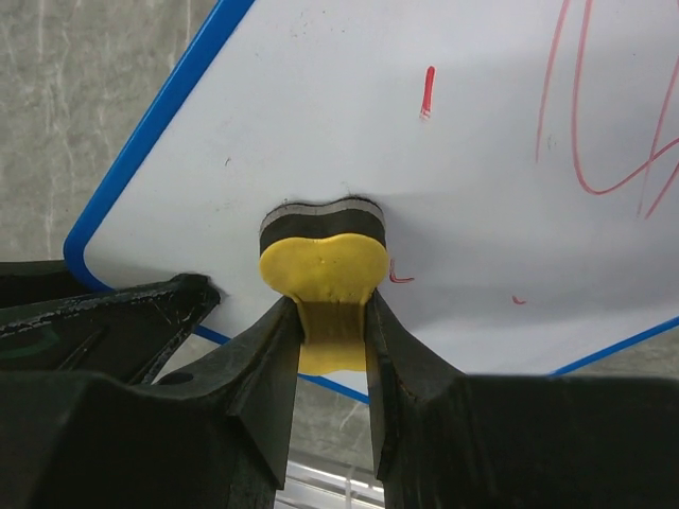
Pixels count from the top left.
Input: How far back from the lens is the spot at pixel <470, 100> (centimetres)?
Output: 11.0 centimetres
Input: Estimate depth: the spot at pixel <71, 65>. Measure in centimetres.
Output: 31.0 centimetres
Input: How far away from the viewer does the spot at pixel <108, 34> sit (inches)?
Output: 11.3 inches
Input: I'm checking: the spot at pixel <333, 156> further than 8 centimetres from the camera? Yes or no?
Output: yes
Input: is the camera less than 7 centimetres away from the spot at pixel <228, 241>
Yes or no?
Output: no
